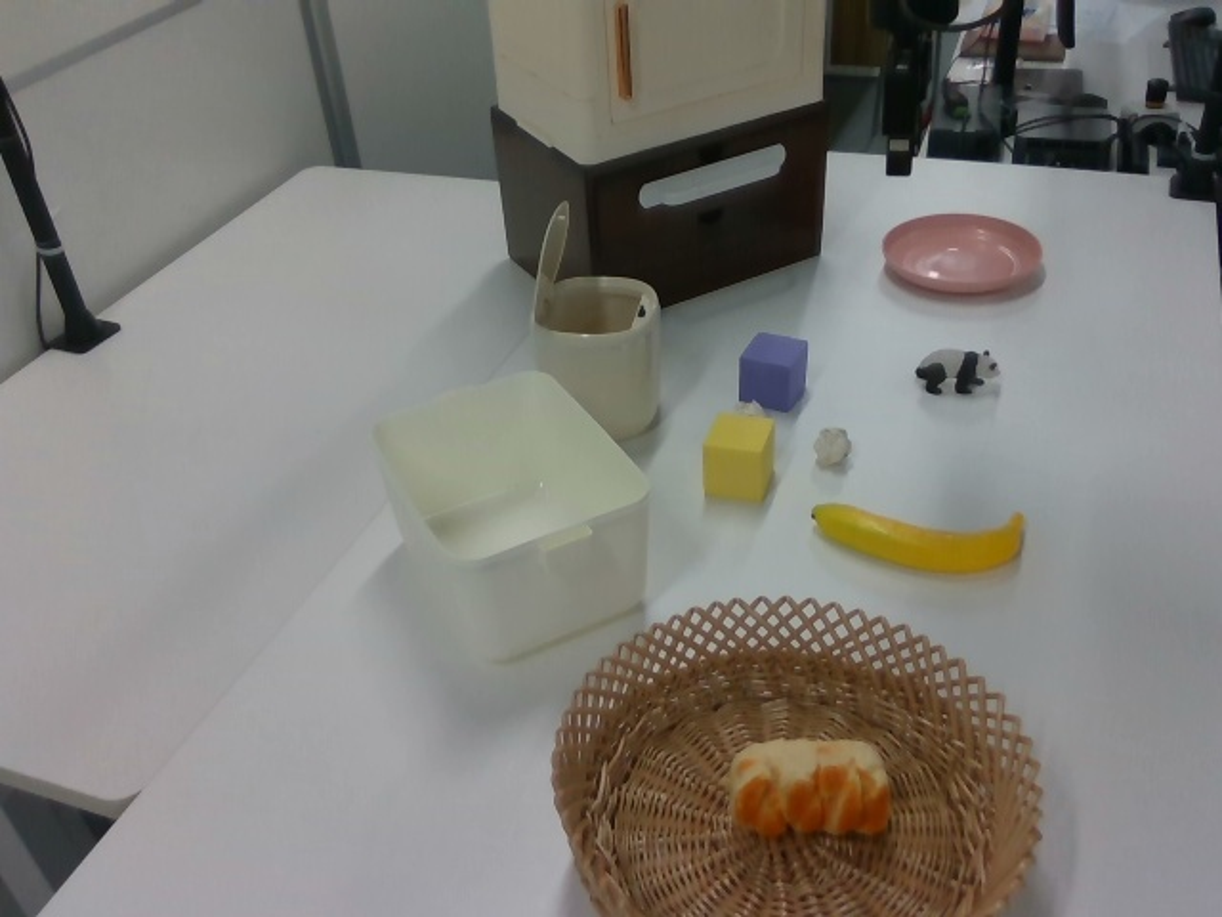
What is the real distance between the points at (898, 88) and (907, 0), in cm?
6.7
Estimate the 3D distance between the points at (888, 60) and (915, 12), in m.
0.05
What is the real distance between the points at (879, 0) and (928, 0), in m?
0.04
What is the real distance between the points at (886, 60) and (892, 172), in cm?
9.4
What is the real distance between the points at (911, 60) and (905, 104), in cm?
3.8
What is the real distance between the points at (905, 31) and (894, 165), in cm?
11.1
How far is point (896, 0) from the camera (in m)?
0.93
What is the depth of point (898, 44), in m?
0.95
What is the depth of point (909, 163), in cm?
100.3
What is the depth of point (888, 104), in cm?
95.1
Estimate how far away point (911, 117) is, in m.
0.95
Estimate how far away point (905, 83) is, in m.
0.94
